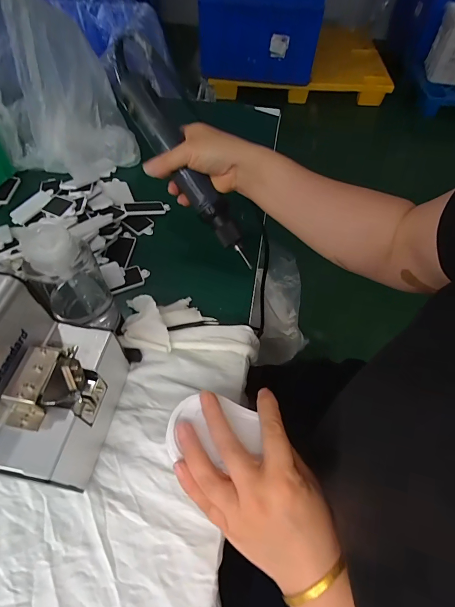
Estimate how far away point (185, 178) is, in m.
0.387
